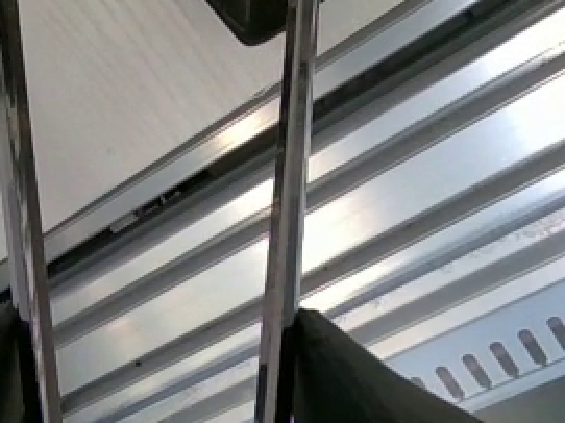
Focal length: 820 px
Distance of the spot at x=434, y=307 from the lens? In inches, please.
about 11.9 inches
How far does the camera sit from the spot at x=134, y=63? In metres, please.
about 0.260 metres
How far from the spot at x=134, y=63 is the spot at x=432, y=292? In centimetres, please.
about 13.3 centimetres
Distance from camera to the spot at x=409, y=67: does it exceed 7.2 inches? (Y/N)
Y
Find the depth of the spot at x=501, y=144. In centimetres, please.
about 27.3 centimetres
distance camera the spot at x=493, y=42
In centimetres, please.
about 25.8 centimetres
